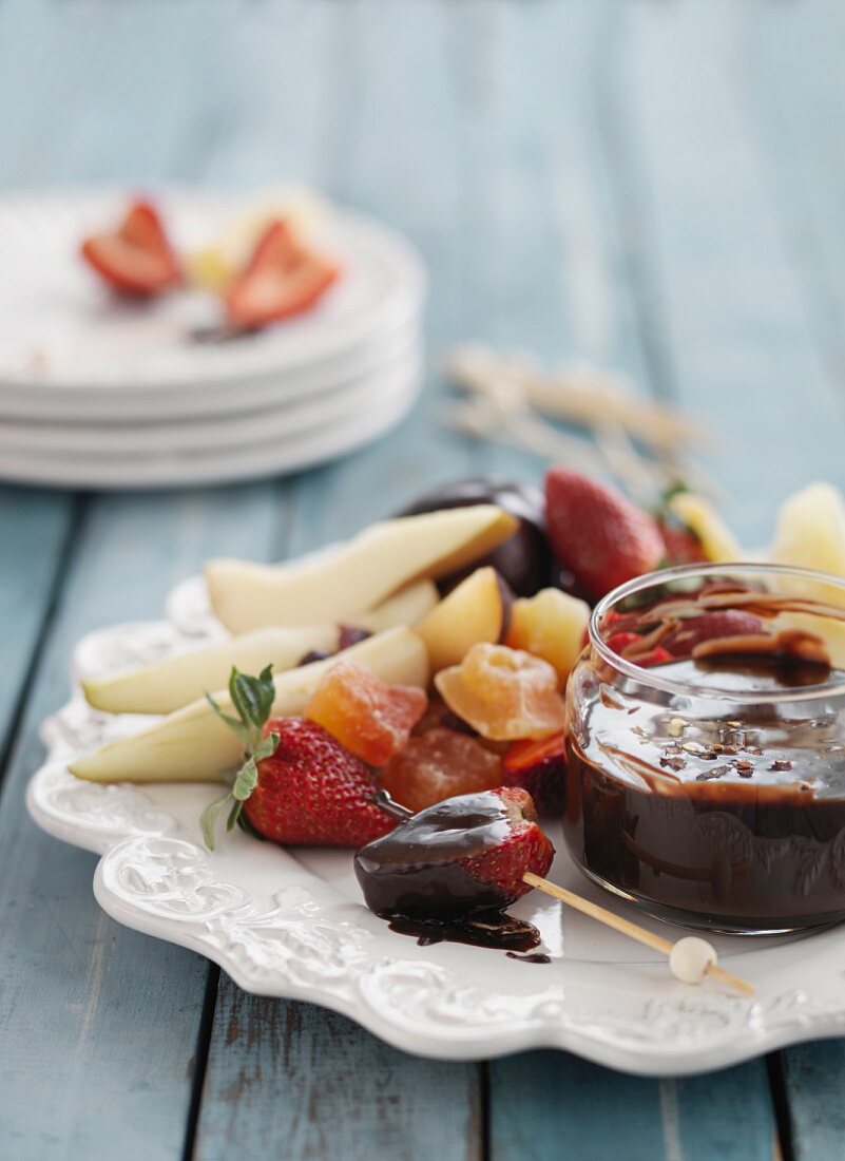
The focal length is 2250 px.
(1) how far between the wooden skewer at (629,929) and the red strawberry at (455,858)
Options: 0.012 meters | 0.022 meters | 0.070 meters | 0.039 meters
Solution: 0.039 meters
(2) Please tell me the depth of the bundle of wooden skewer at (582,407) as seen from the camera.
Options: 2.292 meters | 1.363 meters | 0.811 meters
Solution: 0.811 meters
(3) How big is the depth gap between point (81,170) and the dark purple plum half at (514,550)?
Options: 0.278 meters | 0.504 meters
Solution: 0.504 meters
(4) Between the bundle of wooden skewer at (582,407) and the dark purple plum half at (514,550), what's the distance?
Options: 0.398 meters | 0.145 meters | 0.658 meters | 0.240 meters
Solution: 0.240 meters
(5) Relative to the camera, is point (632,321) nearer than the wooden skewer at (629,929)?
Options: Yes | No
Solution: No
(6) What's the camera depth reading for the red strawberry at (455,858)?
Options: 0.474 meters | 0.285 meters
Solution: 0.474 meters
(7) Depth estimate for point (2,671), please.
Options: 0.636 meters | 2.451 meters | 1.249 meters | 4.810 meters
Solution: 0.636 meters
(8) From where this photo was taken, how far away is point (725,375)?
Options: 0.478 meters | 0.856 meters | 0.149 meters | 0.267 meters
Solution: 0.856 meters
